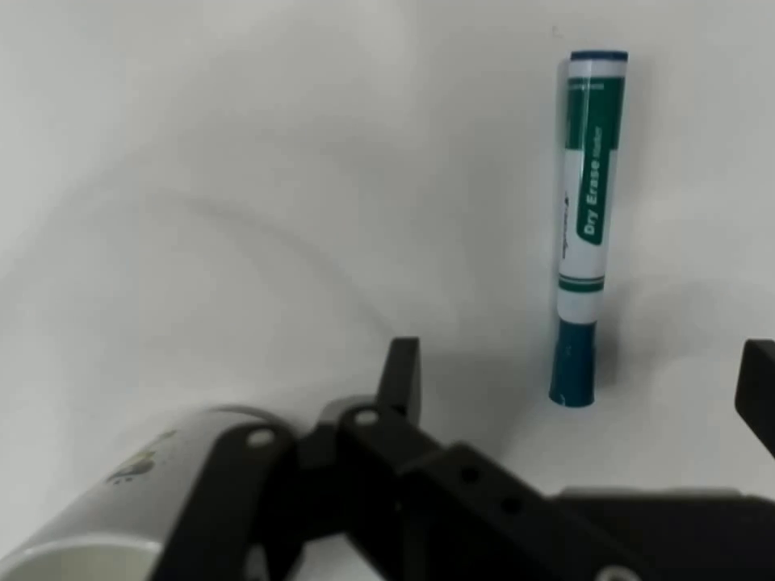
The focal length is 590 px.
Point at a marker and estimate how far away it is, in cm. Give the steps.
Location: (591, 202)
Edges: (561, 405), (596, 50)
Span in pixels = sqrt((596 - 561)^2 + (405 - 50)^2) = 357 px
Actual span ≈ 12.5 cm
Distance = focal length * actual span / span in pixels = 590 * 12.5 / 357 = 20.7 cm
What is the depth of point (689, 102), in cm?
20.6
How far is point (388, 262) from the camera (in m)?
0.219
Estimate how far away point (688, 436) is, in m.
0.246
